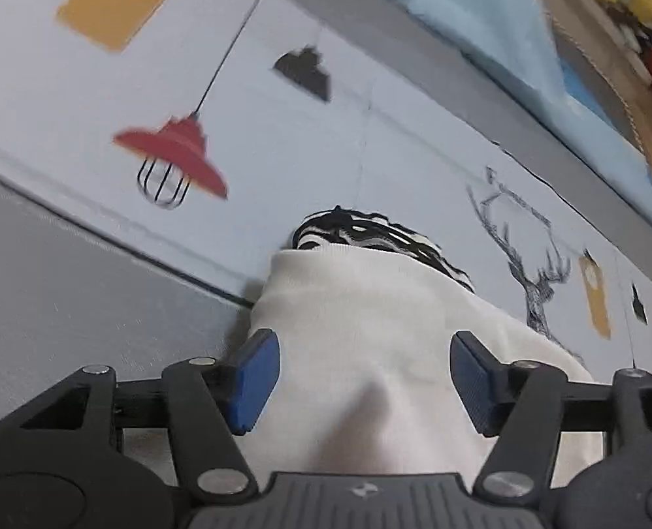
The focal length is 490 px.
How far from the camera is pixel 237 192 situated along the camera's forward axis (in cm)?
30.2

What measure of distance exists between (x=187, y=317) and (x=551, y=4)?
1310mm

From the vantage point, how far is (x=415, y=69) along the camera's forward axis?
50.9cm

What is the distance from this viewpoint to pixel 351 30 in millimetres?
462

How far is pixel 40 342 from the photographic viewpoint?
198 mm

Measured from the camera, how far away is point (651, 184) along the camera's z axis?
38.83 inches

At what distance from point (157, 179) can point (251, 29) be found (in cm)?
18.0

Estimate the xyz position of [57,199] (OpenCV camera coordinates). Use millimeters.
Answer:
(-142, -31, 226)

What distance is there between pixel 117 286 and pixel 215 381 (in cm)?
15.5

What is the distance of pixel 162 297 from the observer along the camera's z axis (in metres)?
0.245

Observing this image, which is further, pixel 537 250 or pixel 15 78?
pixel 537 250

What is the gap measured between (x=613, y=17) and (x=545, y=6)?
254 millimetres

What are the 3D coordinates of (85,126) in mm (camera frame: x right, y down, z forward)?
(-142, -76, 250)

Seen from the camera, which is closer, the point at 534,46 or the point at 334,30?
the point at 334,30

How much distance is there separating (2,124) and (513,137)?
0.580 meters

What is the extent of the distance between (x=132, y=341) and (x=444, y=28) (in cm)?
56.9

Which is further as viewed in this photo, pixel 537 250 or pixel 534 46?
pixel 534 46

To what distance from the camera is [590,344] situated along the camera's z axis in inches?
19.75

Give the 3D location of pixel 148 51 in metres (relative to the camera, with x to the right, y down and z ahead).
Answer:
(-0.126, -0.143, 0.296)

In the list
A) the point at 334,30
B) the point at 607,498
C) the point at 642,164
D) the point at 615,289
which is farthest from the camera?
the point at 642,164

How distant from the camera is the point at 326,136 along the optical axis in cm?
37.3

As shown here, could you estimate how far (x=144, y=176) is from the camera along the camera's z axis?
0.265 meters

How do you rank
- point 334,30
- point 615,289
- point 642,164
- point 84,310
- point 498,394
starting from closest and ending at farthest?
point 498,394 < point 84,310 < point 334,30 < point 615,289 < point 642,164
